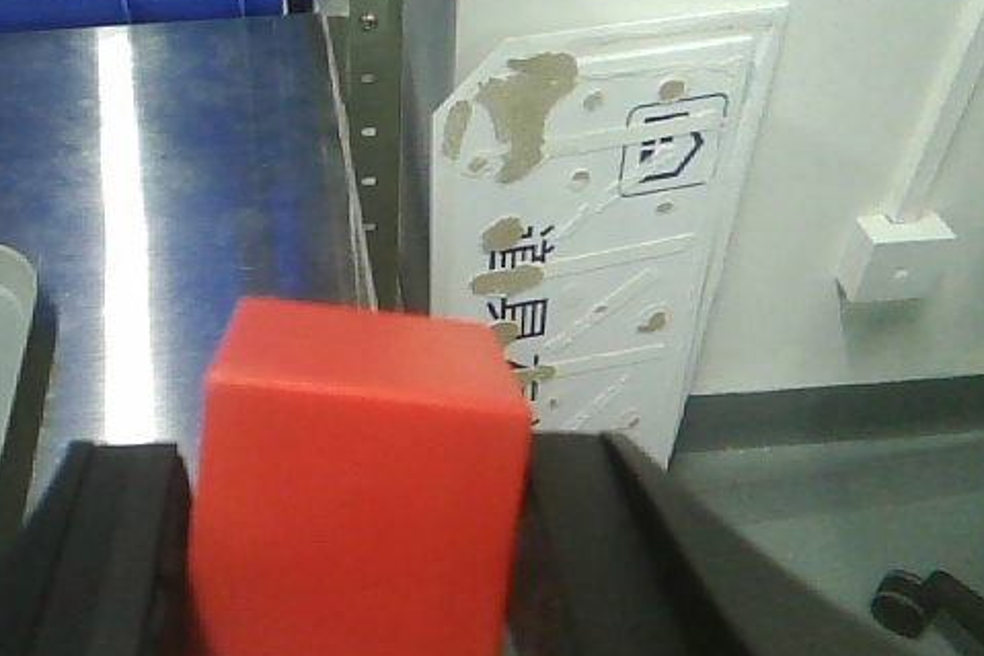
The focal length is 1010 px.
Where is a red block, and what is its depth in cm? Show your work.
Location: (366, 449)
Edge pixels: (197, 482), (515, 520)
Apparent size = √((515 - 197)² + (520 - 482)²) = 320 px
Real size ≈ 3.1 cm
Distance from the camera = focal length × real size / apparent size = 1010 × 3.1 / 320 = 9.8 cm
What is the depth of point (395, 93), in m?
0.78
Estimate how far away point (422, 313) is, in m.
1.02
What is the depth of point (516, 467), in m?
0.10
